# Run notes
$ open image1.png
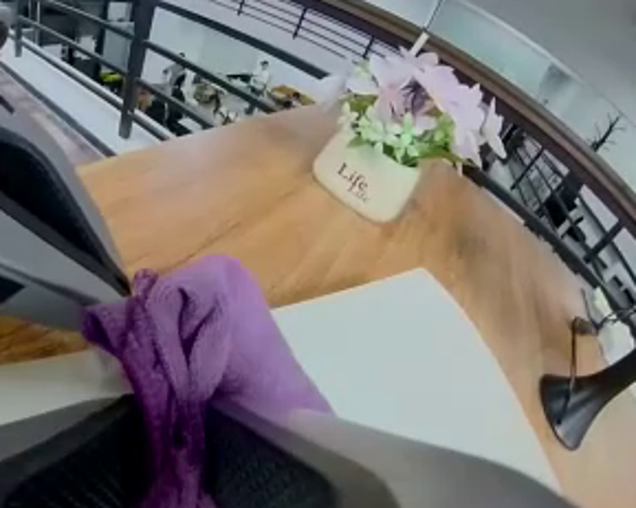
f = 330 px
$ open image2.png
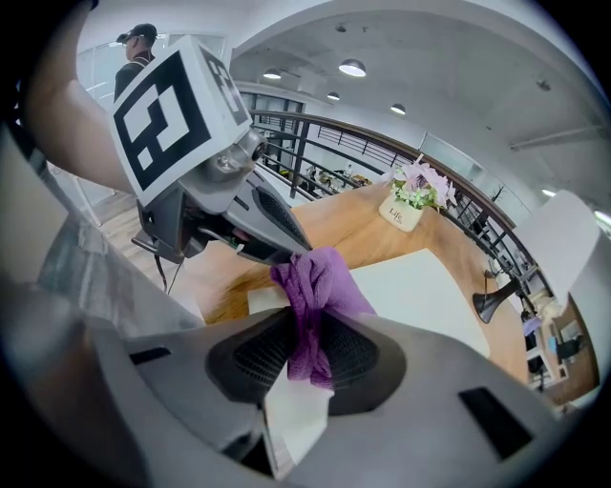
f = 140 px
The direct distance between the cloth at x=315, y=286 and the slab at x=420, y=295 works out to 171 mm.
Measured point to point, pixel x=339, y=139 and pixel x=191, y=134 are 7019 mm apart.
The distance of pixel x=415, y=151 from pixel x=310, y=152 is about 4787 mm.
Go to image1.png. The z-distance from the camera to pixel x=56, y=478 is 46 mm.
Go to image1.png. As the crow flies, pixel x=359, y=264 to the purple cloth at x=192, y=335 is 278 mm.
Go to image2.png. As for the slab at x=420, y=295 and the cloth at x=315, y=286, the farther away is the slab.
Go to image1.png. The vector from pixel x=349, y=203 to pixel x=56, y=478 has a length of 412 mm.
